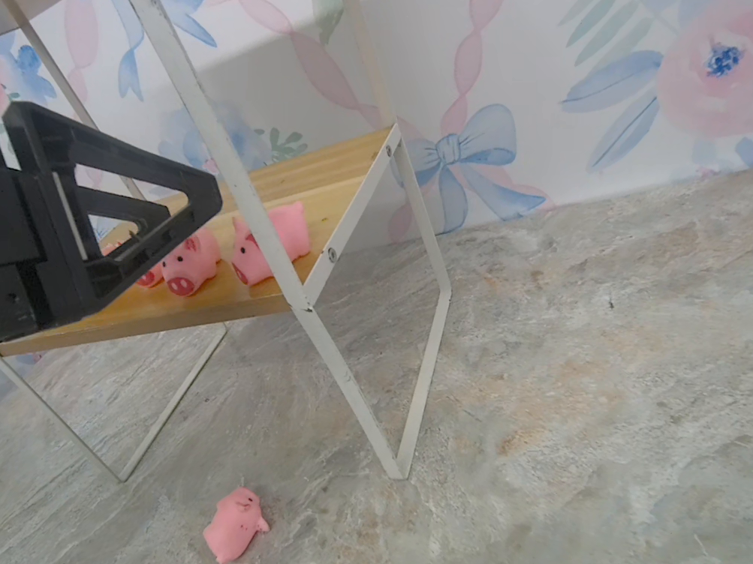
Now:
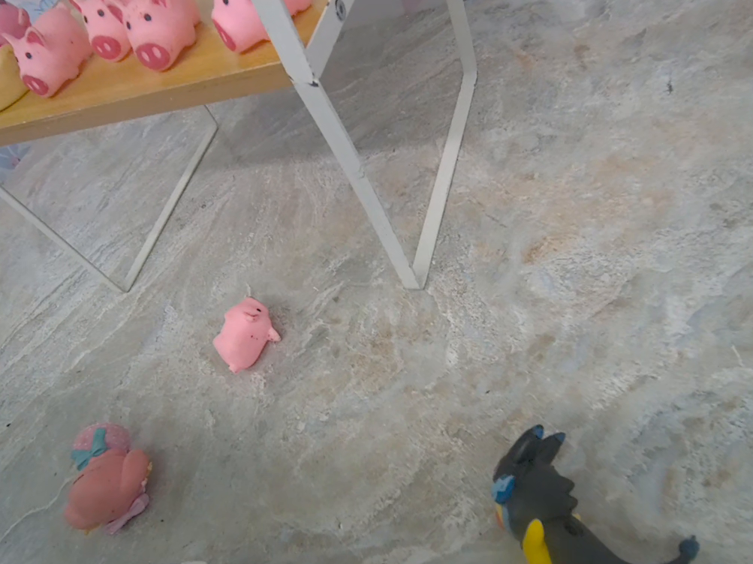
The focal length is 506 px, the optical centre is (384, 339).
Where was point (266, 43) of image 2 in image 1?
[271, 279]
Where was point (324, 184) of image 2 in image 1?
[319, 381]
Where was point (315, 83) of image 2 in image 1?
[310, 309]
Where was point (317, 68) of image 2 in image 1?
[312, 298]
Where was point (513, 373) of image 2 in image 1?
[493, 563]
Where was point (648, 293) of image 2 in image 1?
[612, 483]
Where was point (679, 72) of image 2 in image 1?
[618, 292]
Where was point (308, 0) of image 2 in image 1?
[307, 248]
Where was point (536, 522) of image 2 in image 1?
out of view
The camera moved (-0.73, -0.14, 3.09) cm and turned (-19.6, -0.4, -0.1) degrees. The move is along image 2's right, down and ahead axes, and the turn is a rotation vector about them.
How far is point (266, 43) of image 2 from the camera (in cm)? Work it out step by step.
Match in image 1: (271, 279)
Lens distortion: small, but non-square pixels can throw off triangulation
Depth by eye ≈ 22.1 cm
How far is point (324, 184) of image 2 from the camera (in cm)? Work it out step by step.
Match in image 1: (319, 381)
Lens distortion: small, but non-square pixels can throw off triangulation
Depth by eye ≈ 42.6 cm
